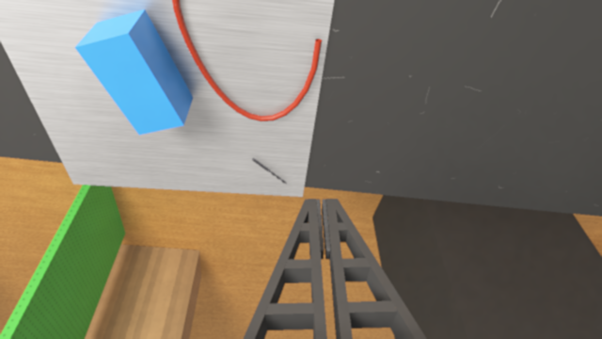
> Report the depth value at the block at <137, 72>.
33.7 cm.
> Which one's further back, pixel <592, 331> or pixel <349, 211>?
Pixel <349, 211>.
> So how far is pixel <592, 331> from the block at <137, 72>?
145.1 cm.
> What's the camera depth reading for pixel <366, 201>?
190.3 cm.
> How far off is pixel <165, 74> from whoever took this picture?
36.1 cm.
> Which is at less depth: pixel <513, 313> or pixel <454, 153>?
Pixel <454, 153>.
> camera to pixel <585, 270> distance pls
130.2 cm.
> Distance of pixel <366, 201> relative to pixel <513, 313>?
87.7 cm.
